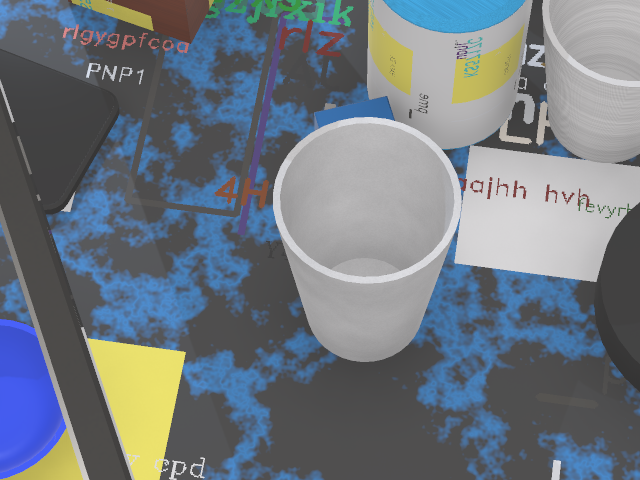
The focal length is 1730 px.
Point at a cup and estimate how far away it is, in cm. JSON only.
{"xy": [366, 228], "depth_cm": 78.9}
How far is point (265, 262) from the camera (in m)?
0.81
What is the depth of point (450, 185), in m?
0.71
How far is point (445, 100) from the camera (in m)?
0.80
